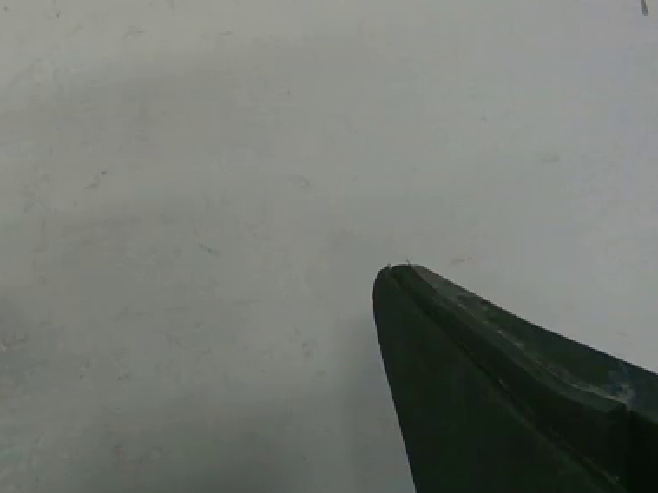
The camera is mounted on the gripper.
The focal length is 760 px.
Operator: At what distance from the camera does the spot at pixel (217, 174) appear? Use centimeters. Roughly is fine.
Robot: 19 centimeters or so.
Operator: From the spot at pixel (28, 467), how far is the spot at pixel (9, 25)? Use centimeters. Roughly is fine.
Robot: roughly 11 centimeters
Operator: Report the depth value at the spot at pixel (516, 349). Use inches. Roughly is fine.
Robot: I'd say 4 inches.
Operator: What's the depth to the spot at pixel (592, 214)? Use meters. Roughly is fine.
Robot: Somewhere near 0.23 meters.
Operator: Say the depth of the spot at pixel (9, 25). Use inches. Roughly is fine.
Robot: Roughly 7 inches.
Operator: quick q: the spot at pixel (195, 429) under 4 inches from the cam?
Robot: no
